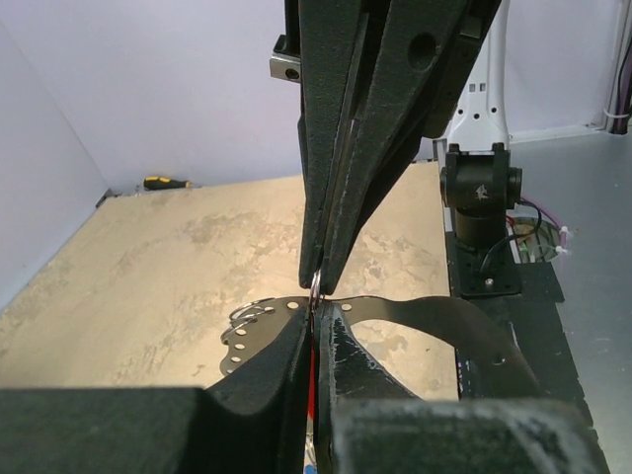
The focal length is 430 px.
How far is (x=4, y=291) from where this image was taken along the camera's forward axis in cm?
75.2

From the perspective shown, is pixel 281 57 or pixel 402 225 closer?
pixel 281 57

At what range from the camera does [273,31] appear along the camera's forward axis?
717 millimetres

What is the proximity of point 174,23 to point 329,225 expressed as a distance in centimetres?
74.5

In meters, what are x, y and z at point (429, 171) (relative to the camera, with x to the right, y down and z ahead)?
(0.199, -0.115, 0.738)

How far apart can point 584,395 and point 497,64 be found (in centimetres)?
33.7

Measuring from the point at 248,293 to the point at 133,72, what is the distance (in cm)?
50.3

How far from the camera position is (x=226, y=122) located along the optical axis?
0.85 m

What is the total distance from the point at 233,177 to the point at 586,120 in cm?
68.7

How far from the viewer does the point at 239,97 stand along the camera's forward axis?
808mm

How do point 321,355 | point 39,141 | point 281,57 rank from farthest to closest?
point 39,141
point 281,57
point 321,355

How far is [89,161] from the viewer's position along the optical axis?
960 millimetres

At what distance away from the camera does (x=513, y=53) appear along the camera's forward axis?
2.194 ft

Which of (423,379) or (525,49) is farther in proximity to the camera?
(525,49)

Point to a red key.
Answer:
[312, 383]

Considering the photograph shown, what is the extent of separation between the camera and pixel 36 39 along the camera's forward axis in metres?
0.81

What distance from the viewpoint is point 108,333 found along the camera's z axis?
617 mm

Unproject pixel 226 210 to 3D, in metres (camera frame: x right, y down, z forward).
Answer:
(-0.163, -0.048, 0.797)
